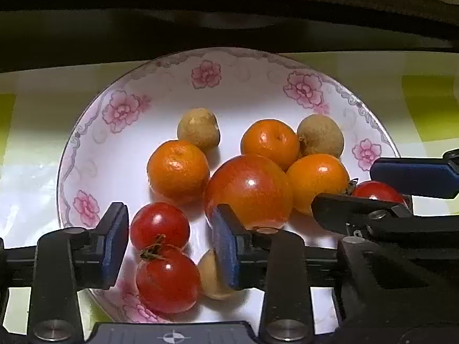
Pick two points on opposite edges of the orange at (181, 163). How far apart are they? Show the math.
Physical span: about 2.9 cm
Edges: (165, 197), (191, 144)
Span in pixels = sqrt((191 - 165)^2 + (197 - 144)^2) = 59 px
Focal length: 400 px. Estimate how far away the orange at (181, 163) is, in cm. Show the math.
Distance = focal length * physical span / span in pixels = 400 * 2.9 / 59 = 19.7 cm
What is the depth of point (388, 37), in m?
0.255
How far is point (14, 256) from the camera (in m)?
0.093
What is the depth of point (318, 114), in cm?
23.2
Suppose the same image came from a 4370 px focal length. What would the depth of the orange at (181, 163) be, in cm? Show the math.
Distance = focal length * physical span / span in pixels = 4370 * 2.9 / 59 = 214.8 cm
